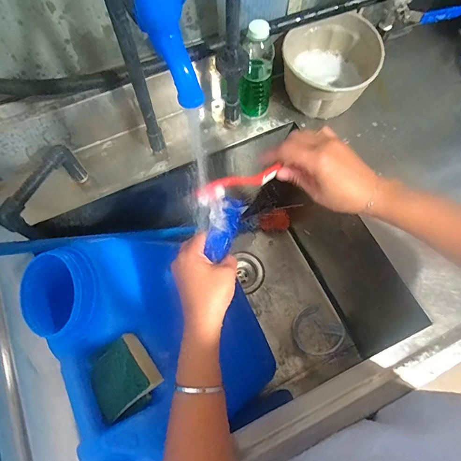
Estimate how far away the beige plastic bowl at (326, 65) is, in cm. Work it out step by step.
Edges: (333, 15), (332, 118)
Physical span: about 18.8 cm
Span in pixels = sqrt((333 - 332)^2 + (118 - 15)^2) = 103 px
Focal length: about 340 px
Depth = focal length * physical span / span in pixels = 340 * 18.8 / 103 = 62.1 cm
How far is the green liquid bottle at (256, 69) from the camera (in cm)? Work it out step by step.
Edges: (261, 19), (253, 118)
Physical span: about 17.5 cm
Span in pixels = sqrt((261 - 253)^2 + (118 - 19)^2) = 99 px
Depth = focal length * physical span / span in pixels = 340 * 17.5 / 99 = 60.1 cm
